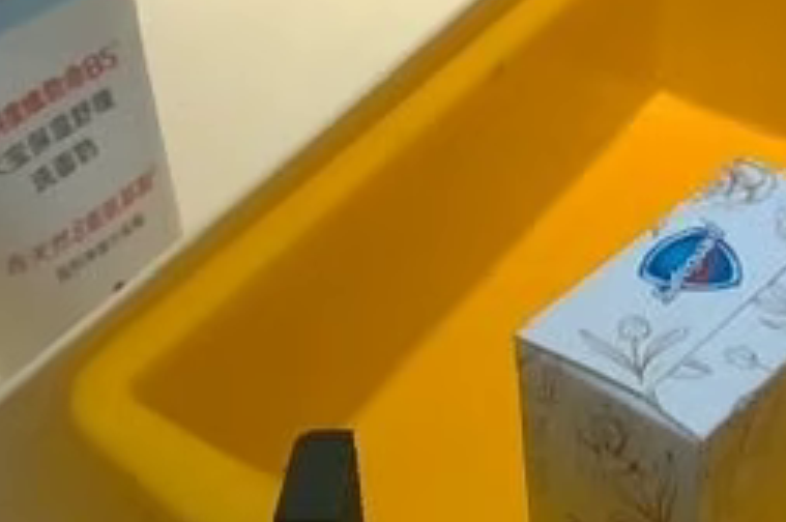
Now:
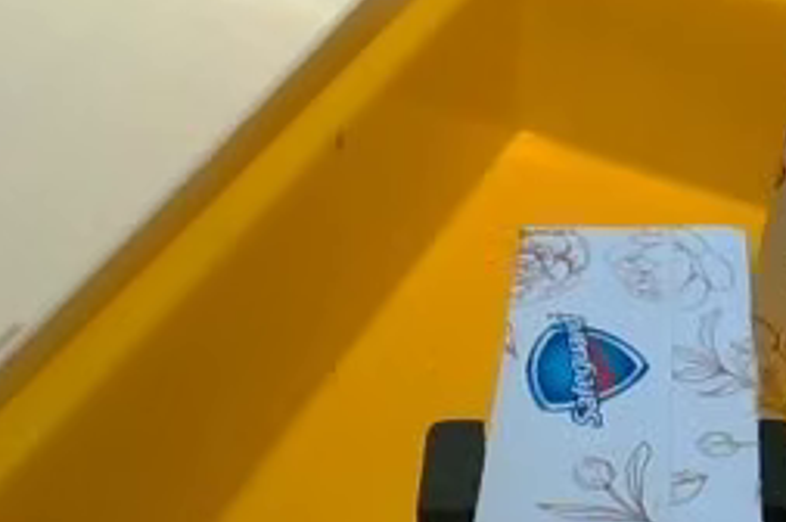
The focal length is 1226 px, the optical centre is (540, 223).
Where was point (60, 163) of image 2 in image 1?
[256, 102]
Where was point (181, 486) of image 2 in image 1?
[349, 352]
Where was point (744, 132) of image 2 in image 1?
out of view
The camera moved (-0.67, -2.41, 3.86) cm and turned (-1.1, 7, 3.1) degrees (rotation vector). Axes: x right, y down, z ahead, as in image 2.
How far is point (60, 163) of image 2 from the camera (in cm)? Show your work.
In image 1: (256, 102)
Lens distortion: small
Corrected for the turn = (256, 102) rotated by (1.1, -7, -3.1) degrees = (85, 94)
Disparity in y = 94 - 163 = -69 px
Pixels from centre = 94 - 223 = -129 px
Depth = (focal length * move down - pixels from centre * move ahead) / disparity = (1226 * (-2.41) - (-129) * 3.86) / (-69) = (-2954.66 - (-497.94)) / (-69) = -2456.72 / (-69) = 35.6 cm
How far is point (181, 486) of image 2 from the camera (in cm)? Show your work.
In image 1: (349, 352)
Lens distortion: small
Corrected for the turn = (349, 352) rotated by (1.1, -7, -3.1) degrees = (199, 346)
Disparity in y = 346 - 486 = -140 px
Pixels from centre = 346 - 223 = 123 px
Depth = (focal length * move down - pixels from centre * move ahead) / disparity = (1226 * (-2.41) - 123 * 3.86) / (-140) = (-2954.66 - 474.78) / (-140) = -3429.44 / (-140) = 24.5 cm
